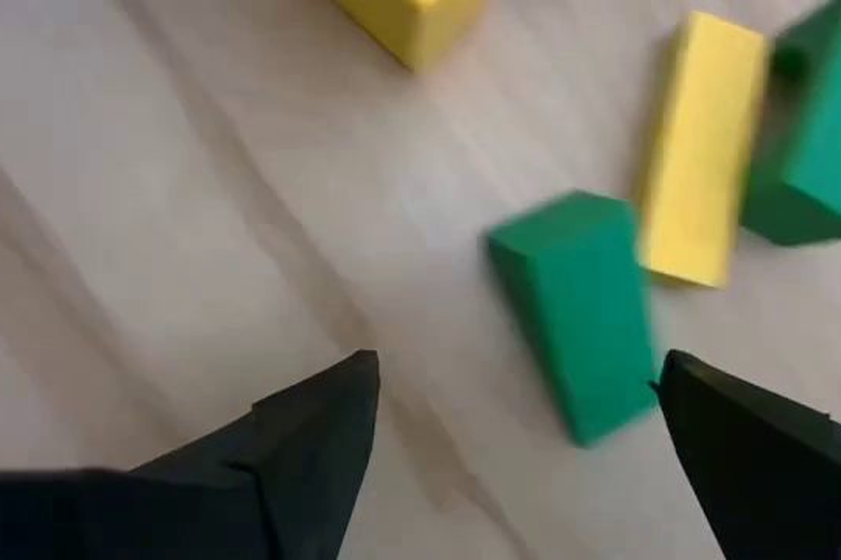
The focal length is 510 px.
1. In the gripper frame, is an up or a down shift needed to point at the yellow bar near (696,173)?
Up
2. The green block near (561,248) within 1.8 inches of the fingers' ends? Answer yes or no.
Yes
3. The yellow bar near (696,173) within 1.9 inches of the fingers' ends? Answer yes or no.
No
